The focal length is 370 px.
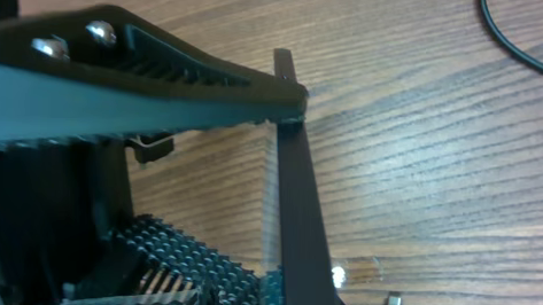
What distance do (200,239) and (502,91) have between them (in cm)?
24.0

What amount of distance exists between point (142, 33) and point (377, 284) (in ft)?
0.688

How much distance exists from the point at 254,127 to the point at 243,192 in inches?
2.02

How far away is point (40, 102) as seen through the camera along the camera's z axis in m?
0.082

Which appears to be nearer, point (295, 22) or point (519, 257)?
point (519, 257)

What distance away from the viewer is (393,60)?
27.5 cm

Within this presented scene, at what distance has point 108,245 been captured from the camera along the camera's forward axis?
154 millimetres

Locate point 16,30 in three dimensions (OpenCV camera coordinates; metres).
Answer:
(-0.058, -0.028, 0.086)

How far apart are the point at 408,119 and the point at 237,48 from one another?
150 mm

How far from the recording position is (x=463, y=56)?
26.1 centimetres

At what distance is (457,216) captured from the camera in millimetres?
240

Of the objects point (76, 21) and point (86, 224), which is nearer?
point (76, 21)

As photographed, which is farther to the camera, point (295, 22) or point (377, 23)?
point (295, 22)

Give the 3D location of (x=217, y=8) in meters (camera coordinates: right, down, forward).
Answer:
(-0.047, -0.125, 0.331)

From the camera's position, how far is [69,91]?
82 mm

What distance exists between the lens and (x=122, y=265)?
14.8 cm

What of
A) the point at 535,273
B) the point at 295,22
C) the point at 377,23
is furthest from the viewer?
the point at 295,22

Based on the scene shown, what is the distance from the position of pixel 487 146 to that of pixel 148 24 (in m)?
0.222

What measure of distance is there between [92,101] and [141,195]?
24.2 cm

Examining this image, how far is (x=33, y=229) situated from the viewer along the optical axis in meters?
0.113

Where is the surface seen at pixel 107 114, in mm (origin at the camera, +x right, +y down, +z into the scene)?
(-38, -9, 86)

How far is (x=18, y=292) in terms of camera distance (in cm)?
12.1

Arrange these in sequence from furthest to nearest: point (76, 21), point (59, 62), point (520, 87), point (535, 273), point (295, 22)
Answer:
point (295, 22)
point (520, 87)
point (535, 273)
point (76, 21)
point (59, 62)
